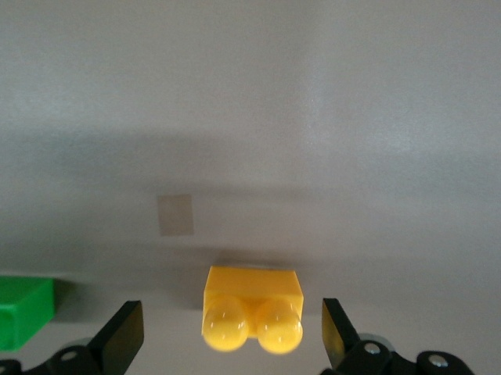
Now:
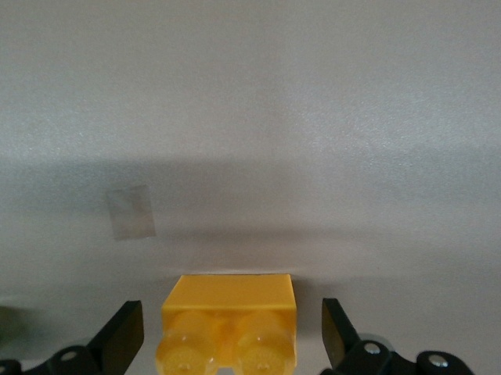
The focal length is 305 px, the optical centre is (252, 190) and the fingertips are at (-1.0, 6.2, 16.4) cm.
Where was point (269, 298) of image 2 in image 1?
[282, 289]
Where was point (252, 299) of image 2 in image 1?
[269, 289]
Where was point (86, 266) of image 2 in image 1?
[134, 254]
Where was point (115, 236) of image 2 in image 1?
[161, 232]
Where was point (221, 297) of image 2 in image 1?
[246, 286]
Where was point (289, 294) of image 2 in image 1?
[296, 286]
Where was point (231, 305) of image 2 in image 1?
[254, 292]
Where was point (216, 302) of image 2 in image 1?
[243, 290]
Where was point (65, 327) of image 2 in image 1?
[112, 300]
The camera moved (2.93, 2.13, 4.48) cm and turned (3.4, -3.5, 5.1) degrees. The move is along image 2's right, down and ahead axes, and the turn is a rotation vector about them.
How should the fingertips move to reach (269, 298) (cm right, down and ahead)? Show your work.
Same point in image 1: (282, 289)
Lens distortion: small
With the camera's turn undone = (282, 289) rotated by (-3.4, 3.5, -5.1) degrees = (312, 306)
Parallax in x = 312 - 269 = 43 px
Pixels from centre = 312 - 252 = 60 px
Depth = (focal length * move right - pixels from centre * move ahead) / parallax = (305 * 2.93 - 60 * 4.48) / 43 = (893.65 - 268.8) / 43 = 624.85 / 43 = 14.5 cm
Right of the camera = (x - centre x) * depth / focal length = (269 - 252) * 14.5 / 305 = 0.8 cm
Down from the camera = (y - centre y) * depth / focal length = (298 - 190) * 14.5 / 305 = 5.1 cm
Offset = (right, down, depth) - fingertips = (0.8, 5.1, 14.5) - (-1.0, 6.2, 16.4) = (1.8, -1.1, -1.9) cm
Between the fingers? maybe
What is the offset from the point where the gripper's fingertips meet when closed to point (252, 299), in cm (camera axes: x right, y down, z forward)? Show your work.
Same point in image 1: (269, 289)
Lens distortion: small
With the camera's turn undone = (269, 289) rotated by (-3.4, 3.5, -5.1) degrees = (298, 307)
Parallax in x = 298 - 252 = 46 px
Pixels from centre = 298 - 252 = 46 px
Depth = (focal length * move right - pixels from centre * move ahead) / parallax = (305 * 2.93 - 46 * 4.48) / 46 = (893.65 - 206.08) / 46 = 687.57 / 46 = 14.9 cm
Right of the camera = (x - centre x) * depth / focal length = (252 - 252) * 14.9 / 305 = 0.0 cm
Down from the camera = (y - centre y) * depth / focal length = (299 - 190) * 14.9 / 305 = 5.3 cm
Offset = (right, down, depth) - fingertips = (0.0, 5.3, 14.9) - (-1.0, 6.2, 16.4) = (1.0, -0.9, -1.5) cm
Between the fingers? yes
